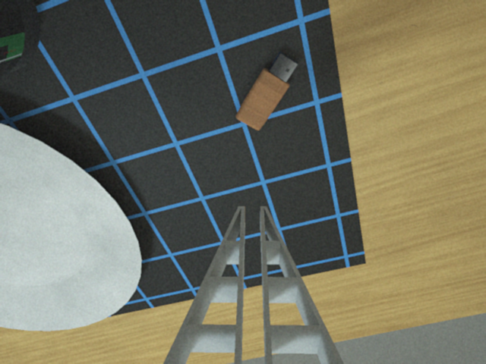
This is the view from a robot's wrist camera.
Q: gripper to the plate seen at column 59, row 241: go left or go right? Tell me briefly.
A: I'm going with left.
Q: what's the side-to-side gap from the fingers to the USB stick seen at column 266, row 92
Reply in plain English.
A: 8 mm to the right to line up with the USB stick seen at column 266, row 92.
Q: Pixel column 166, row 224 or pixel column 90, row 318: which one is nearer the fingertips? Tell me briefly.
A: Looks like pixel column 166, row 224.
Q: Along the approach axis only, how far from the fingertips to the USB stick seen at column 266, row 92? Tell me briefly.
A: Roughly 70 mm ahead of the tips.
Q: how far in front of the tool tip is the plate seen at column 59, row 241, along the approach
Tell me briefly.
A: 68 mm in the pointing direction.
Q: Is pixel column 220, row 192 leftward or rightward of the gripper? Tell me briefly.
A: Left!
Q: What is the projected distance from the fingertips to pixel column 220, row 192 along the approach direction? Tell me briefly.
A: Approx. 76 mm.
